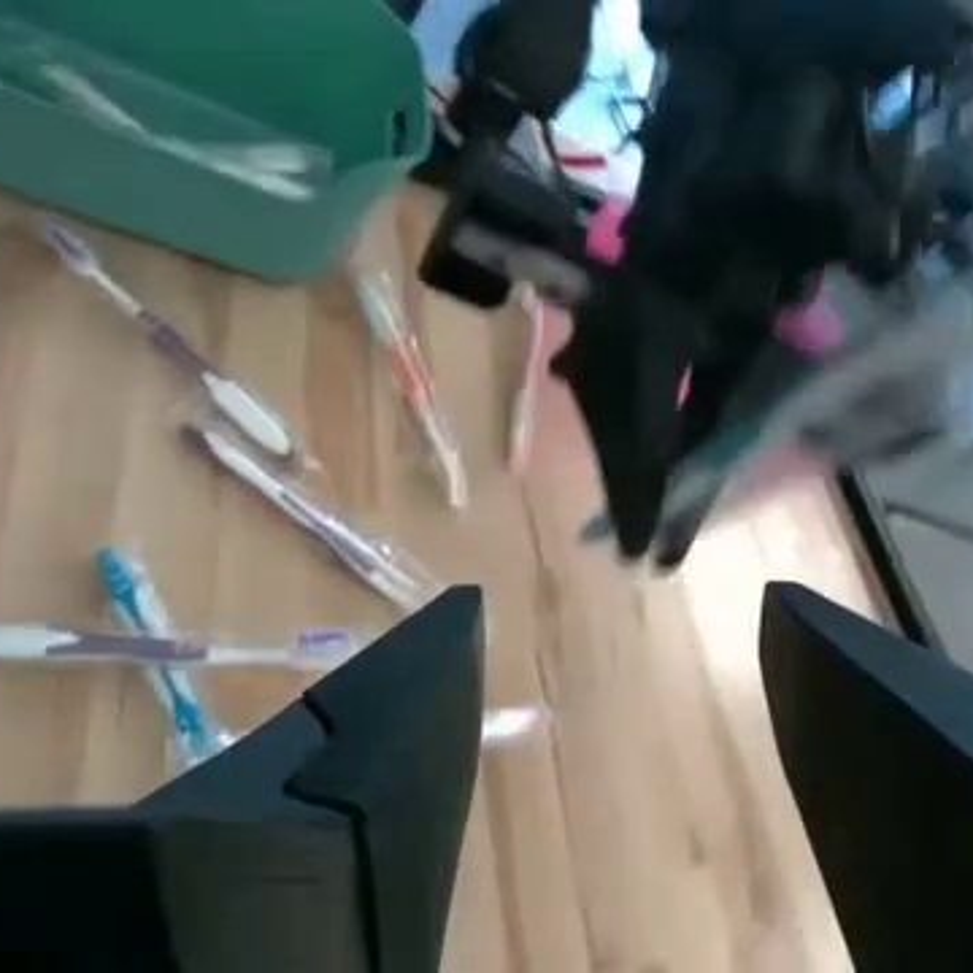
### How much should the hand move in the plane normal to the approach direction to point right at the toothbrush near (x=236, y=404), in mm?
Move 184 mm to the left and 72 mm down.

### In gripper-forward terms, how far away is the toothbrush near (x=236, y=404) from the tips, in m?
Still 0.356 m.

